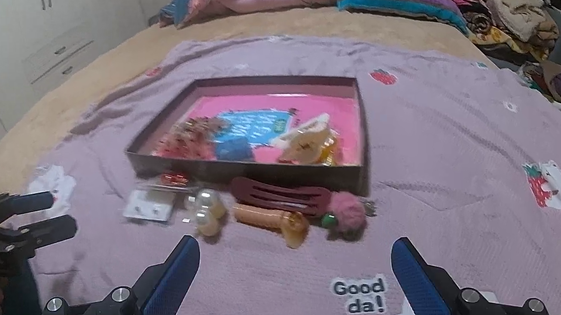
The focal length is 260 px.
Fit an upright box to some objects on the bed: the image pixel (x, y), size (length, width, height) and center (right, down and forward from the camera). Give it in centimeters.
pink fluffy hair clip: [345, 217]; [3.7, 3.2, 2.7]; [6.1, 5.4, 23.7] cm
maroon hair clip: [310, 201]; [10.2, 2.4, 1.9]; [-0.1, 4.2, 26.7] cm

